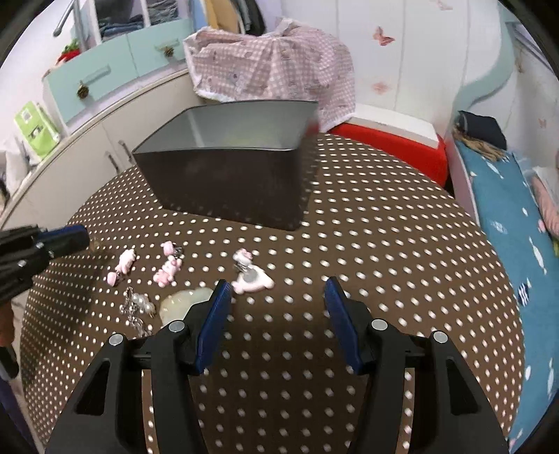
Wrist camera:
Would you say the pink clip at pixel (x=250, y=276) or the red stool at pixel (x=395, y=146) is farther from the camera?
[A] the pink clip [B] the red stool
[B] the red stool
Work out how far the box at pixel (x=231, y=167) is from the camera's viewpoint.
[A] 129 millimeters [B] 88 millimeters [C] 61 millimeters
[A] 129 millimeters
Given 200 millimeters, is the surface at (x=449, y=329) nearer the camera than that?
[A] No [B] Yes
[B] Yes
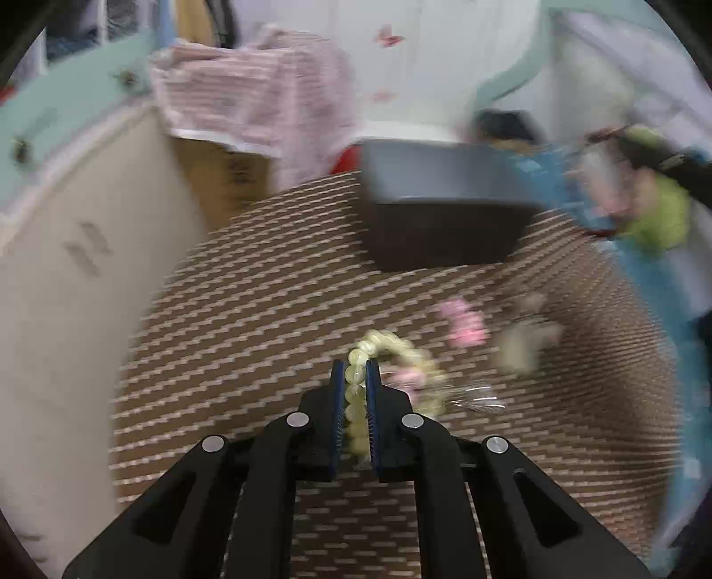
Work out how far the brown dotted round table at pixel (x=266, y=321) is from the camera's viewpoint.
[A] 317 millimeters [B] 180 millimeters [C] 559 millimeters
[B] 180 millimeters
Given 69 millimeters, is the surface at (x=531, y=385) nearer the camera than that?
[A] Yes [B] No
[B] No
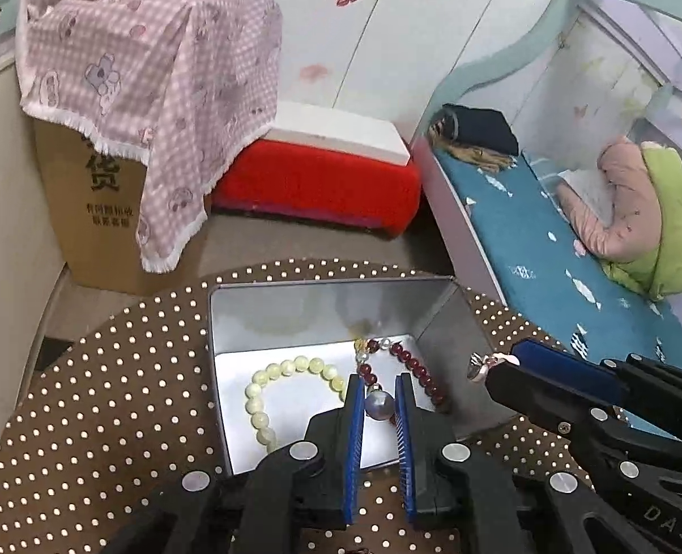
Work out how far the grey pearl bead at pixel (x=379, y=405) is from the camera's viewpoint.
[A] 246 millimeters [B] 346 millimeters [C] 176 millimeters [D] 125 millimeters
[D] 125 millimeters
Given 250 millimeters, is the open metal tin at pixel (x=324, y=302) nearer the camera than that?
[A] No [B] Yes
[B] Yes
